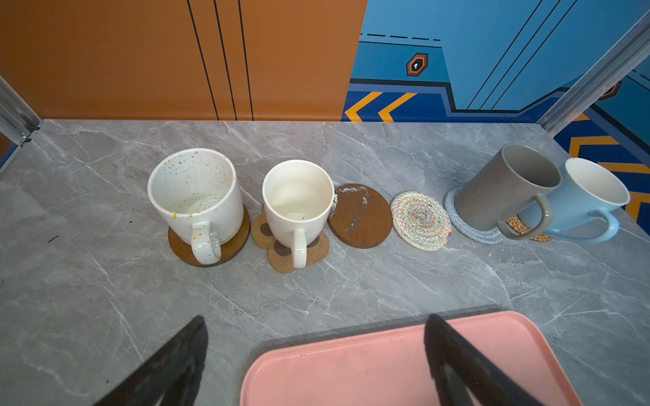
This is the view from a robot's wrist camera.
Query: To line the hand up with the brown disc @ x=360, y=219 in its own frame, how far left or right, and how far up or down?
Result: It's 7.3 cm right and 10.2 cm down in the gripper's frame.
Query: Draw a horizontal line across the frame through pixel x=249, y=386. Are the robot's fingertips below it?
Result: No.
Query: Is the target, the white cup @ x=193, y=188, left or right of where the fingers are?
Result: left
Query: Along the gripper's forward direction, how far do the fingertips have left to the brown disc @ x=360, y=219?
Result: 25.0 cm or so.
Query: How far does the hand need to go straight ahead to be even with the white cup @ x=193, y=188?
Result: Close to 22.6 cm.
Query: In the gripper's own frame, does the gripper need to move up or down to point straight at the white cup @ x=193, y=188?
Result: In gripper coordinates, the vertical direction toward the white cup @ x=193, y=188 is down.
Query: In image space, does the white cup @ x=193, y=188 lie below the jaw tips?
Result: No.
